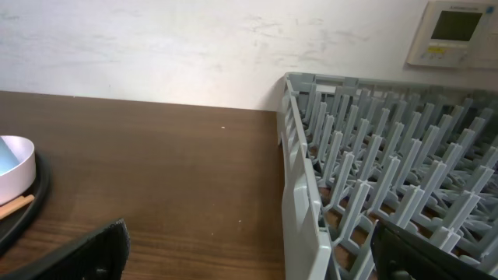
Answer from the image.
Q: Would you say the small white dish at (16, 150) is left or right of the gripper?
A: left
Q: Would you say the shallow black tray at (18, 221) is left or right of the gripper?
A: left
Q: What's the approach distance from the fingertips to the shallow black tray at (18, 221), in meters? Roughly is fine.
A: Roughly 0.15 meters ahead of the tips.
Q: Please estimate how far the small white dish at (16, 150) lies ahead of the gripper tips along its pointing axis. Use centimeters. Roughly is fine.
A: The small white dish at (16, 150) is 23 centimeters ahead.
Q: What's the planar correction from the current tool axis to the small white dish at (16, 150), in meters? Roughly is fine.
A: The alignment correction needed for the small white dish at (16, 150) in the gripper's own frame is 0.32 meters left and 0.09 meters down.
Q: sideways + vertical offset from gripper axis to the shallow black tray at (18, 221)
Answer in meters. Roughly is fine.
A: The sideways and vertical offset from the gripper's axis to the shallow black tray at (18, 221) is 0.26 meters left and 0.13 meters down.
